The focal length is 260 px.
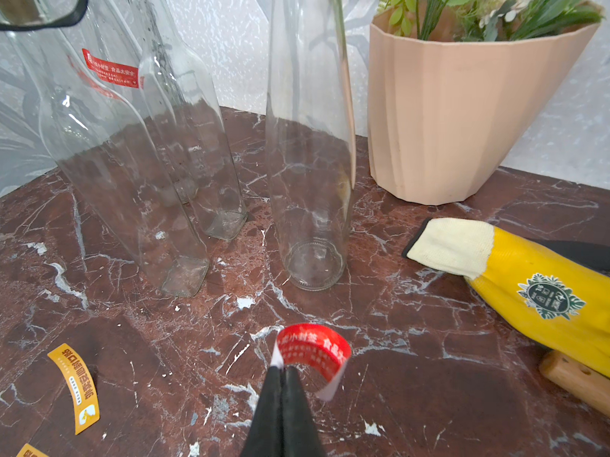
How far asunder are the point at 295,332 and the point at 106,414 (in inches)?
9.10

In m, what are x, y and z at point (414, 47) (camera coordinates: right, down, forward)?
(0.097, -0.151, 0.242)

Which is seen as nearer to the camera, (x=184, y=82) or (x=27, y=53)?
(x=27, y=53)

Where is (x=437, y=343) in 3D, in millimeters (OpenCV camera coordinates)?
(122, 100, 252)

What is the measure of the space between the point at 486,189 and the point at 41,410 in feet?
1.85

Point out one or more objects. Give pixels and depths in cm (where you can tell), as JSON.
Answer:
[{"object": "round bottle", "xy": [308, 178]}, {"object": "curled red label", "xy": [312, 349], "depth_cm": 11.0}]

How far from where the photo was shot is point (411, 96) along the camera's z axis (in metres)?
0.27

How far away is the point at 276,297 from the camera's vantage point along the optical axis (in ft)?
0.94

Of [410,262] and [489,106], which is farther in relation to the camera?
[410,262]

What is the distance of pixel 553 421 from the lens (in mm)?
213

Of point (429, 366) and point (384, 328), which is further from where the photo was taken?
point (384, 328)

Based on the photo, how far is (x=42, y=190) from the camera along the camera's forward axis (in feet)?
1.45

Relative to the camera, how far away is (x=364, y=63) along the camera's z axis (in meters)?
0.46

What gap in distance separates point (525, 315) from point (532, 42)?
0.682 ft

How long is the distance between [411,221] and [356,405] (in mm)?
220

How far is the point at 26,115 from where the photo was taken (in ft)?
1.57

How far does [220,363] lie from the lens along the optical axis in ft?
0.79

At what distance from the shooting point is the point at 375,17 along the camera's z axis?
315 millimetres
